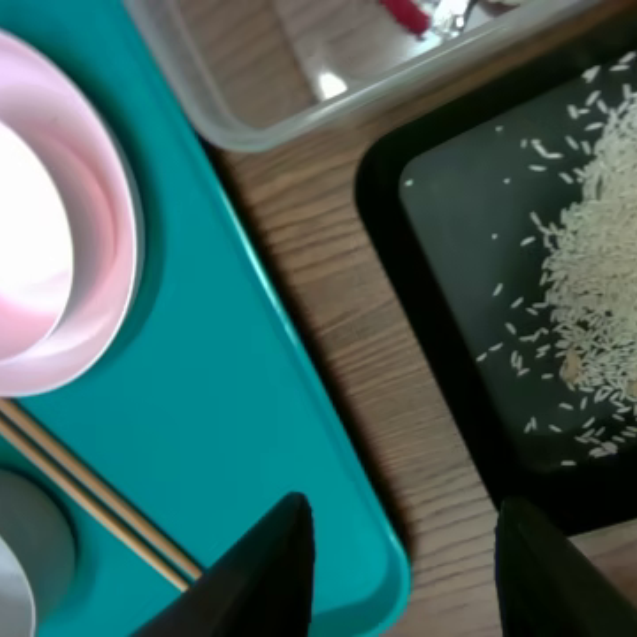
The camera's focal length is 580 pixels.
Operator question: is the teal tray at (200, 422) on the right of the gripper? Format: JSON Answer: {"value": false}
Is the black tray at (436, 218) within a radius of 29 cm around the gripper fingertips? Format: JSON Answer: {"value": true}
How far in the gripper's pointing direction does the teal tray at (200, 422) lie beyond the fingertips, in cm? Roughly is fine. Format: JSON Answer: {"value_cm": 19}
